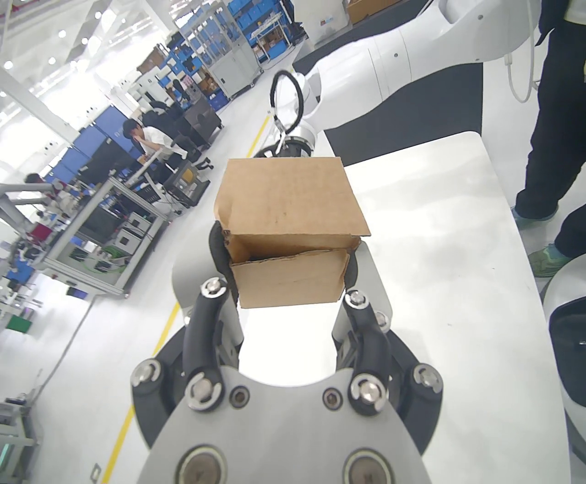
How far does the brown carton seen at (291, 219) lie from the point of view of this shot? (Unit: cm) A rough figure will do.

11

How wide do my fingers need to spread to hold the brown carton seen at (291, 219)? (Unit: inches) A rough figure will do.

3

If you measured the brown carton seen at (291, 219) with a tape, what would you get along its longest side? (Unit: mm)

101

